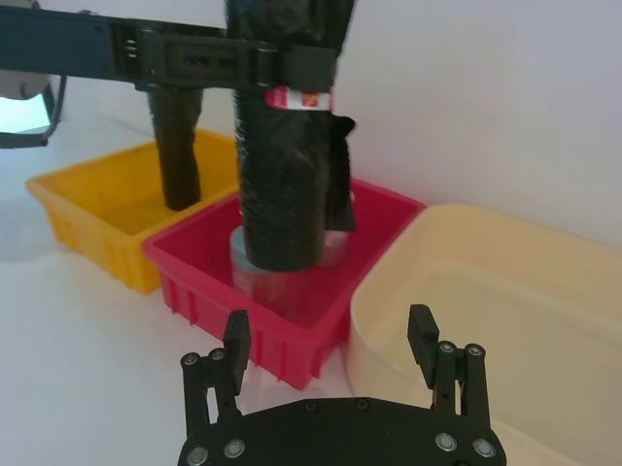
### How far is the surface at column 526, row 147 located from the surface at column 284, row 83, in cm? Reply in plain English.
distance from the surface at column 526, row 147 to the surface at column 284, row 83 is roughly 32.0 centimeters

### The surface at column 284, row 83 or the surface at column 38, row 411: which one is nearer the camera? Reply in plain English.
Between the surface at column 284, row 83 and the surface at column 38, row 411, the lens is nearest to the surface at column 284, row 83.

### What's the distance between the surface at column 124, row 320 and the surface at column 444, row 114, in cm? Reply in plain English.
The real-world distance between the surface at column 124, row 320 and the surface at column 444, row 114 is approximately 38.7 centimeters.

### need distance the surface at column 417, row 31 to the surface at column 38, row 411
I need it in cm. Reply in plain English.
Straight-line distance, the surface at column 417, row 31 to the surface at column 38, row 411: 47.8 centimeters.

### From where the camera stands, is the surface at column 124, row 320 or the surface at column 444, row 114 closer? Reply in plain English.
The nearer to the camera, of the surface at column 124, row 320 and the surface at column 444, row 114, is the surface at column 124, row 320.

